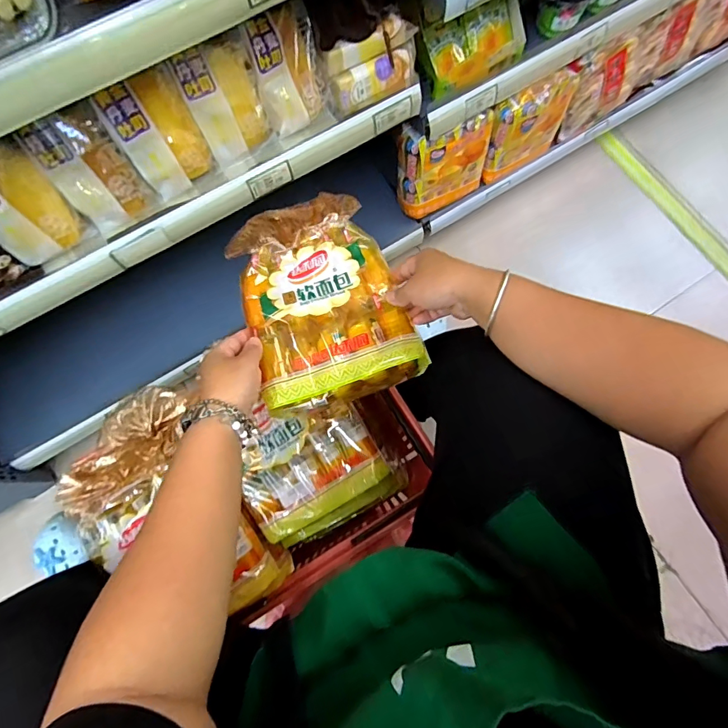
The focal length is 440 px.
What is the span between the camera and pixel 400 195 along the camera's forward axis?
2.830 feet

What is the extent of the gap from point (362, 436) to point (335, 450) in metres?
0.040

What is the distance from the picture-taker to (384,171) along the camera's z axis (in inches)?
36.32

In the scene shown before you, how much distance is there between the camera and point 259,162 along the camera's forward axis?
596mm

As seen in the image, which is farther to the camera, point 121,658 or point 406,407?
point 406,407

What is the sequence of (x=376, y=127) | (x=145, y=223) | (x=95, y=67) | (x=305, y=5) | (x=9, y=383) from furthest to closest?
1. (x=9, y=383)
2. (x=376, y=127)
3. (x=145, y=223)
4. (x=305, y=5)
5. (x=95, y=67)

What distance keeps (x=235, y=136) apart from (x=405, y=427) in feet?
1.486

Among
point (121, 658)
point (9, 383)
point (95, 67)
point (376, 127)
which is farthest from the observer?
point (9, 383)

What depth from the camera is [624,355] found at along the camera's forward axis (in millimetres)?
327

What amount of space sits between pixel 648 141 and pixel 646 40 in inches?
20.92

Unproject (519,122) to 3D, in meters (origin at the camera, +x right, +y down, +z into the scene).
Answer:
(0.278, -0.431, 0.783)

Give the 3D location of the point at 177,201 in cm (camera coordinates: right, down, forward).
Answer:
(-24.3, -21.3, 57.2)

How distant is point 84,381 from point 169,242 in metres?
0.546

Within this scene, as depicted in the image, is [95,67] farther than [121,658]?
Yes

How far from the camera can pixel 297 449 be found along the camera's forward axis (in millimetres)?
571

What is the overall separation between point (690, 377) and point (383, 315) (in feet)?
0.965

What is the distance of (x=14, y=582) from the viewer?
33.72 inches

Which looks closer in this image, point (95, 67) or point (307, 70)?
point (95, 67)

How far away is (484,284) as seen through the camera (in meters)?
0.392

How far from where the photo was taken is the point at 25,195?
485 millimetres

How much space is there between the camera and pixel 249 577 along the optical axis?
1.836 ft

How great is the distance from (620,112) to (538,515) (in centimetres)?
103.8

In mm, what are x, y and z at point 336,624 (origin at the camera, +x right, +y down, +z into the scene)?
(-22, 216, 363)
